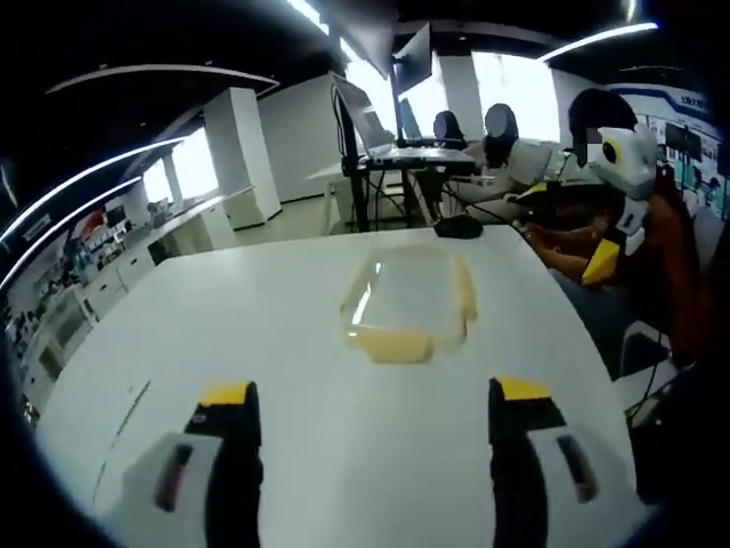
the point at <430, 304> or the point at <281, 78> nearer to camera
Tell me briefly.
It's the point at <430, 304>.
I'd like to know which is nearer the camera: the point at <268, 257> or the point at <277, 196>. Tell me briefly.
The point at <268, 257>, it seems.
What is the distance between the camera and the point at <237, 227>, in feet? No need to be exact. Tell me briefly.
Somewhere near 13 ft.
